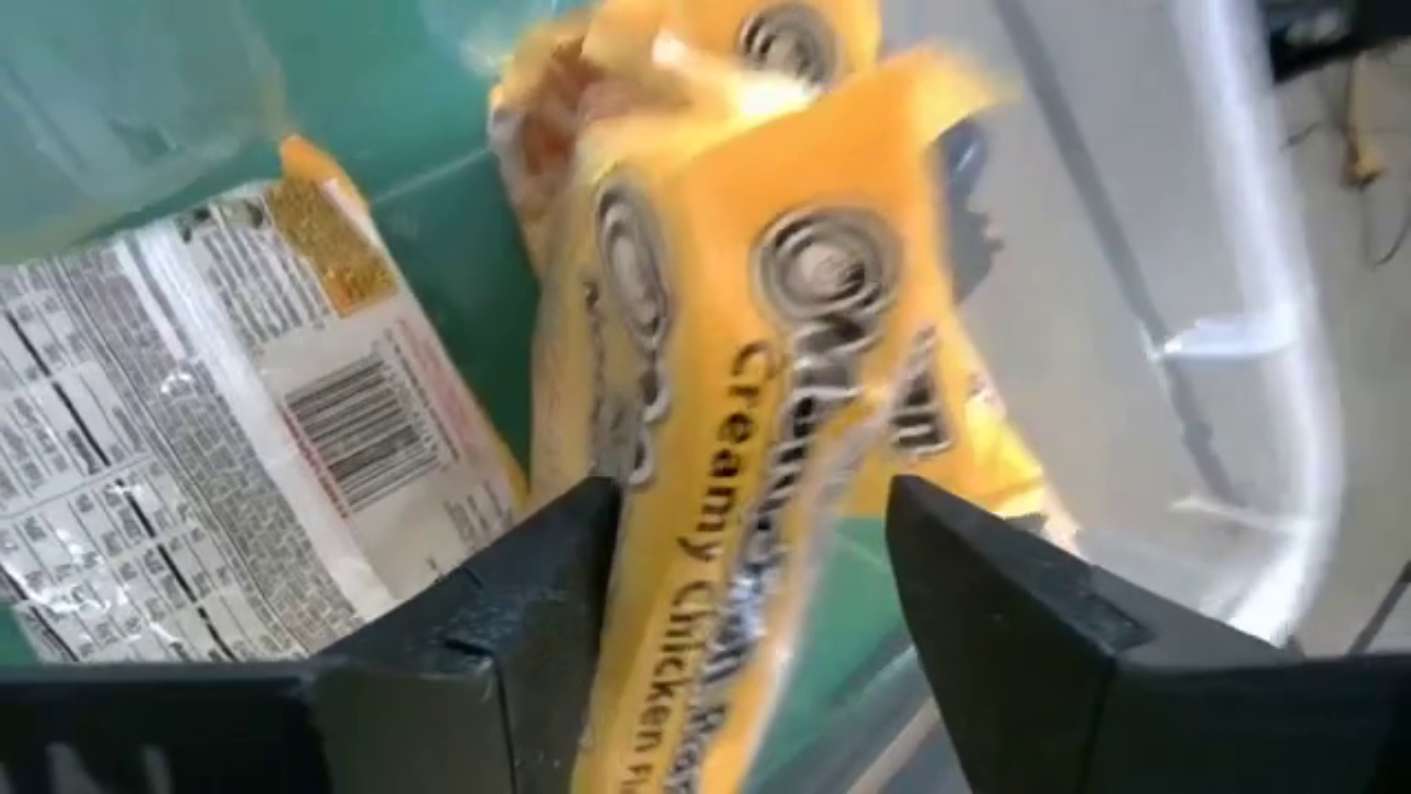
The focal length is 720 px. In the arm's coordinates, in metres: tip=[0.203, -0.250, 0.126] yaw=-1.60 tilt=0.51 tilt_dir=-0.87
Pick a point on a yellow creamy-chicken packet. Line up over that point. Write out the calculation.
Yellow creamy-chicken packet: at (761, 420)
Going straight down, the gripper lands at: (581, 447)
Offset right in the image ≈ -0.011 m (measured parallel to the ground, though from here the point appears right of the landing spot)
Offset up in the image ≈ 0.016 m
Image right, in the arm's axes = (cos(yaw), sin(yaw)) = (cos(-1.60), sin(-1.60)) = (-0.029, -1.000)
Image up, in the arm's axes = (-sin(yaw), cos(yaw)) = (1.000, -0.029)
Move = offset right · image right + offset up · image up = -0.011 · (-0.029, -1.000) + 0.016 · (1.000, -0.029) = (0.016, 0.011) m
Goal = tip + move = (0.203, -0.250) + (0.016, 0.011) = (0.219, -0.239) m
Length of the move = √(0.016² + 0.011²) = 0.019 m
Already lined up (within 0.02 m)? 0.019 < 0.02, so yes
